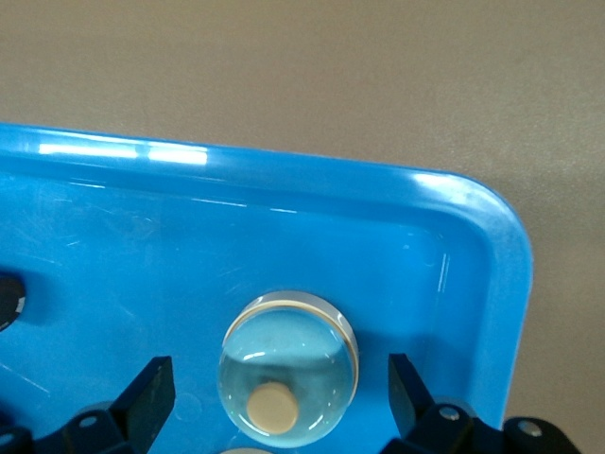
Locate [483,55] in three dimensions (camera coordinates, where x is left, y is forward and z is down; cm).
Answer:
(-7.4, 15.0, -7.2)

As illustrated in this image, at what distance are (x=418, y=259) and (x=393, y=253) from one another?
0.01 metres

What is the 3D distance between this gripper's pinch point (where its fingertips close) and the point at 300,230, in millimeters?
60

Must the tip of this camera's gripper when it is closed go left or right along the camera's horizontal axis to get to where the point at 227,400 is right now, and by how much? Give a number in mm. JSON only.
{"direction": "left", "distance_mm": 20}

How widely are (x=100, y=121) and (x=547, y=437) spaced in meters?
0.21

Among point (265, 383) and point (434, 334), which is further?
point (434, 334)

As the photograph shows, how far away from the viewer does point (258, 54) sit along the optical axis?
162 millimetres

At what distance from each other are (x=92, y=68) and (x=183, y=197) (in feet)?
0.25

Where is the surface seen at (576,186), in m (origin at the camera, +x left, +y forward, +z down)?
(-0.113, 0.151, -0.017)

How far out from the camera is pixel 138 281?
0.597 feet

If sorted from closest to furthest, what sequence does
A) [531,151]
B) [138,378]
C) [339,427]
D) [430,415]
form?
[430,415], [138,378], [531,151], [339,427]

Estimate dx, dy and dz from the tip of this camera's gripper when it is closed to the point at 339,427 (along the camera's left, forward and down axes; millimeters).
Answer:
(-28, 14, 37)

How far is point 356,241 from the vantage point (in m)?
0.16

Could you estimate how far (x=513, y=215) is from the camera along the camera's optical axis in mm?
126

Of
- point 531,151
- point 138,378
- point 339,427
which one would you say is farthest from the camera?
point 339,427

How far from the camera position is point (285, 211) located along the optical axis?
167 millimetres

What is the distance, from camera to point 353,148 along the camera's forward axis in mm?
162

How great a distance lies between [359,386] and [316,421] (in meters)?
0.04

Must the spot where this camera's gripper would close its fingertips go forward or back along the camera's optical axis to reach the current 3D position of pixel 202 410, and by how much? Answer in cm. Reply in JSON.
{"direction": "forward", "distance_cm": 2.3}

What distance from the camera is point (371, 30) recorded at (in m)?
0.15

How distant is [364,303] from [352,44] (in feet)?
0.37

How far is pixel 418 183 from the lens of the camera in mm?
128

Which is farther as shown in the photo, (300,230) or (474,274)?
(300,230)

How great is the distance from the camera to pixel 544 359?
0.16 meters

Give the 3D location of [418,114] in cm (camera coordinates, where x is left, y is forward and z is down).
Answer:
(-4.9, 15.6, -4.9)

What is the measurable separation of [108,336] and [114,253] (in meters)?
0.04

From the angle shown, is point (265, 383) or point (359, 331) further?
point (359, 331)
